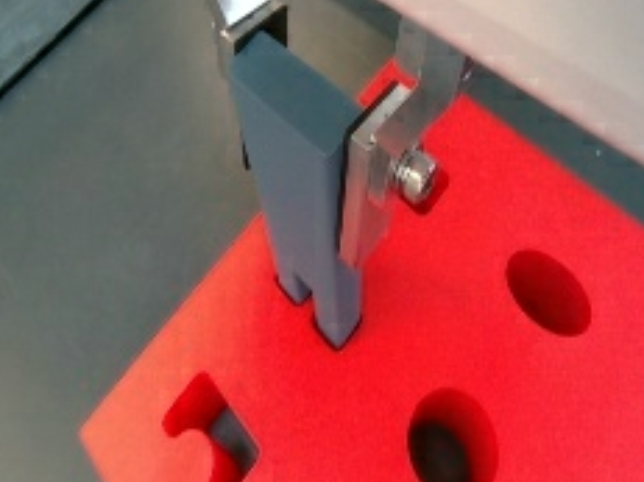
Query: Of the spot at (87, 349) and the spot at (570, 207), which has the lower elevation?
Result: spot at (87, 349)
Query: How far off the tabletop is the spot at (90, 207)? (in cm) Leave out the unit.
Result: 0.0
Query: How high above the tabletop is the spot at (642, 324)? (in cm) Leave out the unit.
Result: 5.0
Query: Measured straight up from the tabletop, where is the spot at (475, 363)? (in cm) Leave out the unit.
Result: 5.0
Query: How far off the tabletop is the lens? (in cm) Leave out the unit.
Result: 23.6
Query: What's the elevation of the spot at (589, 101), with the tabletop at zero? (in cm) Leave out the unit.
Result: 18.1
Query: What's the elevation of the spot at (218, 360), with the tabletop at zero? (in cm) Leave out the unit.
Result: 4.9
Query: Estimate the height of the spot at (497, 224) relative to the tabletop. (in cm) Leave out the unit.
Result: 4.9
